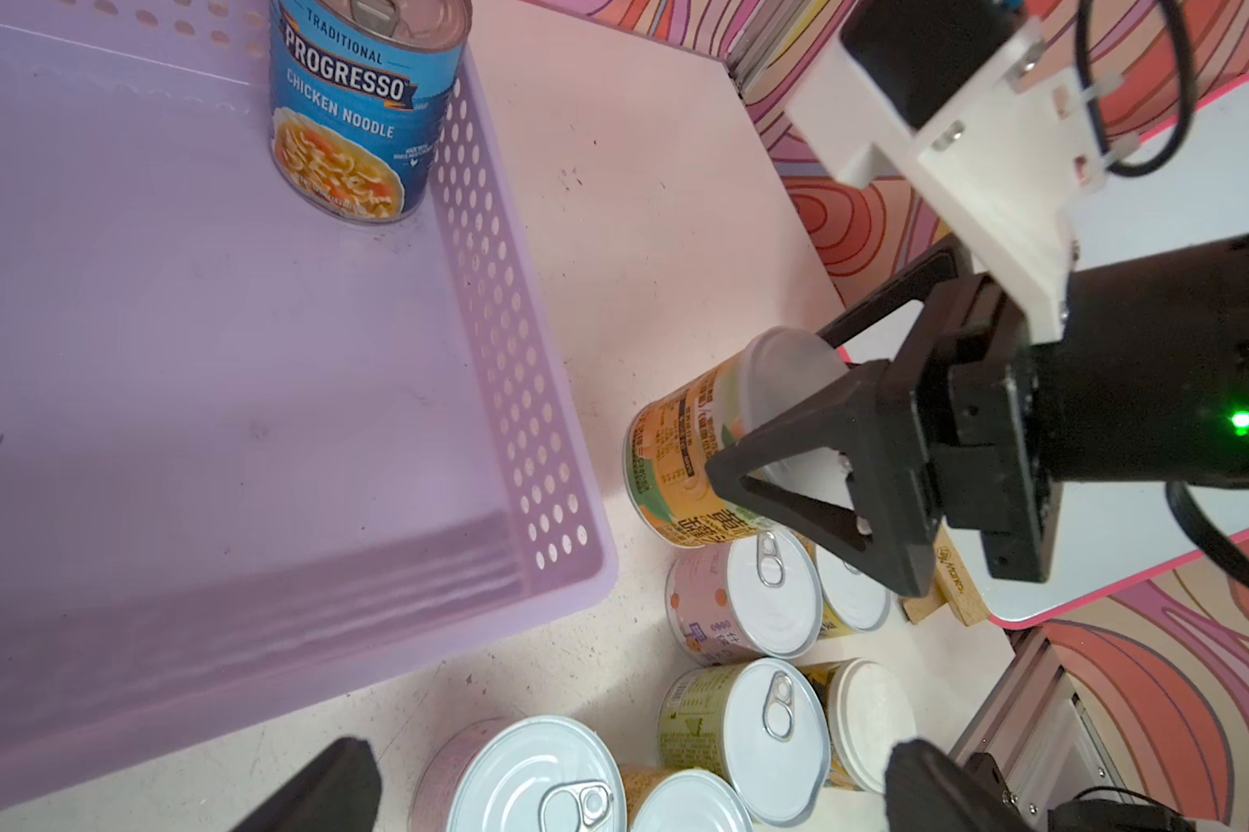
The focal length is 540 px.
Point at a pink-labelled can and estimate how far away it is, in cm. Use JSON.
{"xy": [742, 591], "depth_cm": 30.1}
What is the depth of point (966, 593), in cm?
42.9
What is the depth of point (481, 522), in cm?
29.5
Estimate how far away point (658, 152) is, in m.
0.51
